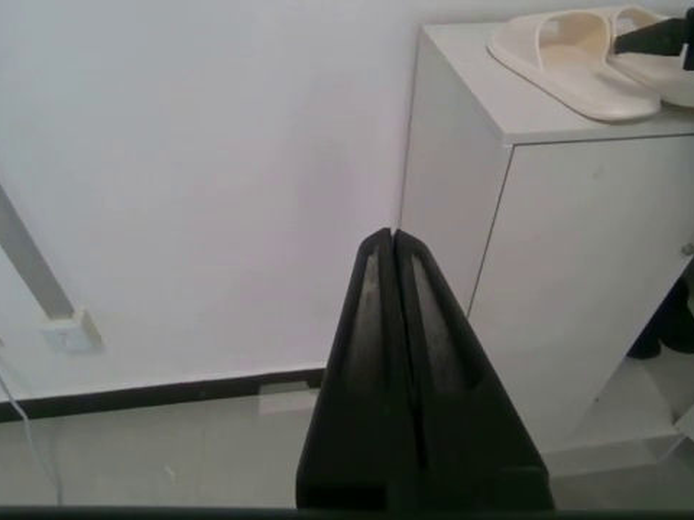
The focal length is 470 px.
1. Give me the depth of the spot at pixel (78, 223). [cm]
about 73.9 cm
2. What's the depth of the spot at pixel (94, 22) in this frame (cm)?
about 55.8 cm
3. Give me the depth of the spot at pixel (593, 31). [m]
about 0.482 m
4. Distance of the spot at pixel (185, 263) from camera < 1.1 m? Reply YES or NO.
YES
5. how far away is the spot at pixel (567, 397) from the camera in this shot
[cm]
about 73.5 cm
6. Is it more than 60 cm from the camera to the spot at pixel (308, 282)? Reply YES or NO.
YES
